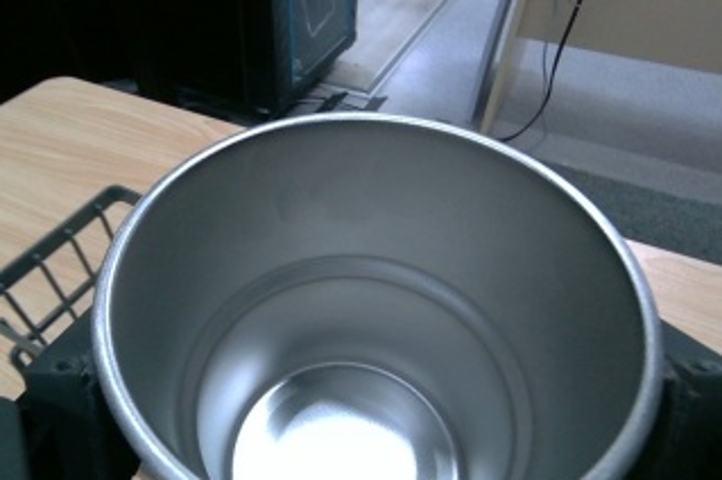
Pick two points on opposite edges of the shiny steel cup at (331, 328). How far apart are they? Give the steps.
Real size ≈ 7.7 cm
Opposite edges: (93, 328), (657, 328)
Size in the image = 657 − 93 = 564 px
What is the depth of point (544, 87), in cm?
184.7
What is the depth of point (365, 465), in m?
0.112
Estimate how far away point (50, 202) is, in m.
0.403
